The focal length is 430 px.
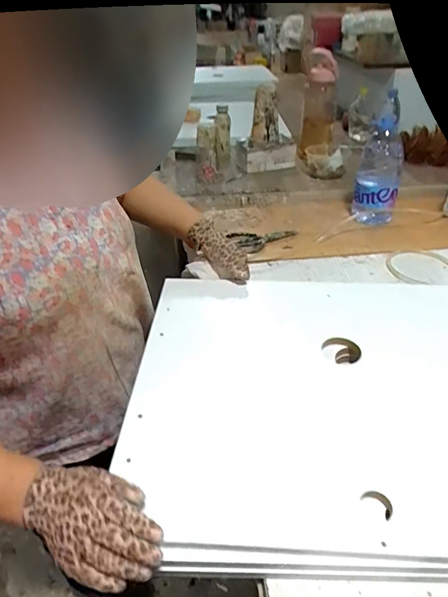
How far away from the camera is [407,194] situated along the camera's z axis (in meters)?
1.203

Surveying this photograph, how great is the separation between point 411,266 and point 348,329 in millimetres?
352

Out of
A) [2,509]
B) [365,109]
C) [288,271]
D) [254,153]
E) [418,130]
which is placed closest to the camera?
[2,509]

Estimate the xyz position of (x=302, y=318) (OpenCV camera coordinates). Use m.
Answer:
(0.133, 0.034, 0.725)

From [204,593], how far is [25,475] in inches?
38.25

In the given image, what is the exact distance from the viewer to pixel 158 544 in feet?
1.436

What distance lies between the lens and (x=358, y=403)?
0.611m

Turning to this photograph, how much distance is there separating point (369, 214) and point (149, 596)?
46.82 inches

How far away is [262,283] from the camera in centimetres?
81.0

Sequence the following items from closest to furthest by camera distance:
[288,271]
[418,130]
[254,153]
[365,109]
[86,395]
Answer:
[86,395] < [288,271] < [254,153] < [418,130] < [365,109]

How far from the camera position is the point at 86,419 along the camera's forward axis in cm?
66.5

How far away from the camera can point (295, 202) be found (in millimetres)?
1195

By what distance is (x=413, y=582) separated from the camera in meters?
0.444

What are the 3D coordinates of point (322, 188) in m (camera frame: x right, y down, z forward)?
(0.285, -0.320, 1.243)

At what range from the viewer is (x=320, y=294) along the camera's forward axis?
2.509 feet

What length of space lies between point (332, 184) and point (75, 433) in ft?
3.246

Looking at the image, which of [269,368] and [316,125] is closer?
[269,368]

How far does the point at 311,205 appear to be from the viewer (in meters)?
1.202

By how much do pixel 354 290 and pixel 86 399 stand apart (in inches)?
19.02

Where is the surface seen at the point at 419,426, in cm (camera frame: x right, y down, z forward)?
(25.8, 16.9, 56.4)

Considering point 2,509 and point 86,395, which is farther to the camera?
point 86,395

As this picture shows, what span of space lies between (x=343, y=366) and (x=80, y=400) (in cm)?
40.2
